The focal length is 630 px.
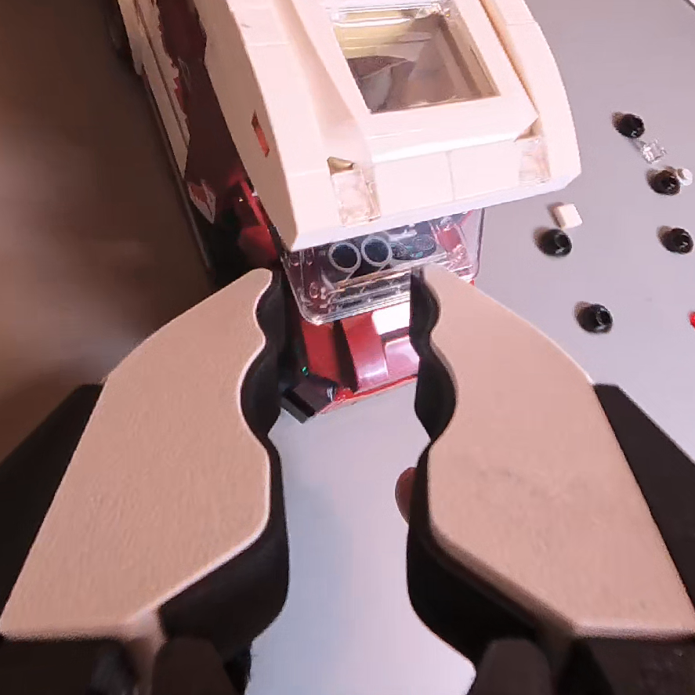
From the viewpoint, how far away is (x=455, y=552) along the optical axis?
0.233ft

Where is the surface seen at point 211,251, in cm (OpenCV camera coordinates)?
(-3.7, -2.7, 17.0)

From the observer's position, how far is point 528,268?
8.53 inches

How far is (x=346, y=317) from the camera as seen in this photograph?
13.7 cm

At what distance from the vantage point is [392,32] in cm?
12.5

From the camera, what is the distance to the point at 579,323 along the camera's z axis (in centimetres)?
21.6

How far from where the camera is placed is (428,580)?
2.92 inches

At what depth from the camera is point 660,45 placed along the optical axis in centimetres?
27.6

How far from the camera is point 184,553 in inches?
2.80

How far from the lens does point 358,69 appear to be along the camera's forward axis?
0.421 ft

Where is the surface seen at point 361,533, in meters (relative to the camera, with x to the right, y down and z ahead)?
(0.004, 0.049, 0.173)
